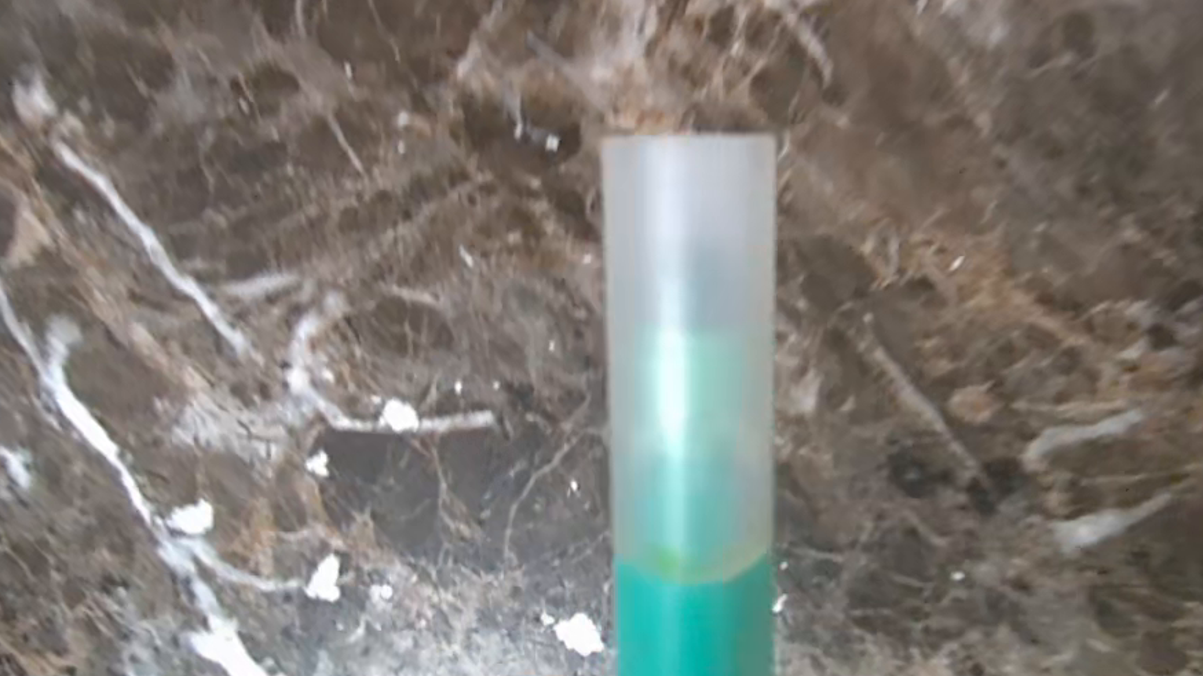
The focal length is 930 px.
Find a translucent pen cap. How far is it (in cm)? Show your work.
Pixel: (687, 187)
Opposite edges: (688, 135), (688, 580)
Size in pixels = 580 - 135 = 445 px
Physical size ≈ 3.5 cm
Distance = focal length × physical size / size in pixels = 930 × 3.5 / 445 = 7.3 cm
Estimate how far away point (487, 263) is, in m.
0.22
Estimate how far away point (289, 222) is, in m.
0.23
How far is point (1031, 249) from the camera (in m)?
0.19
